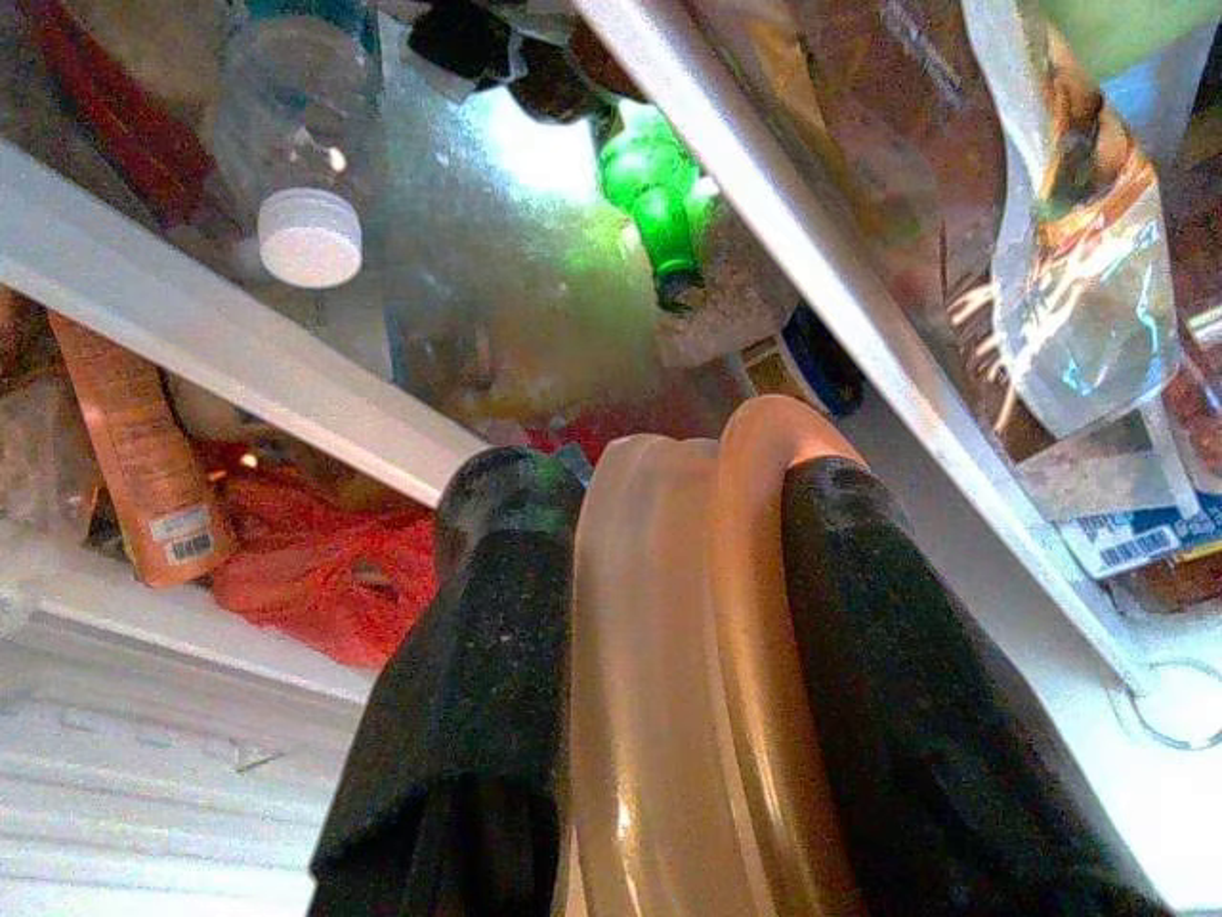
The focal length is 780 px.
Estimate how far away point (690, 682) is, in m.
0.072
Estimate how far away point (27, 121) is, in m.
0.221
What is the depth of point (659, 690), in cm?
7.2
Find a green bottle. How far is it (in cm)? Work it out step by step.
Location: (646, 170)
Endpoints: (615, 111), (702, 281)
Apparent size = sqrt((702 - 615)^2 + (281 - 111)^2) = 191 px
True size: about 12.2 cm
Depth = focal length * true size / apparent size = 780 * 12.2 / 191 = 49.8 cm
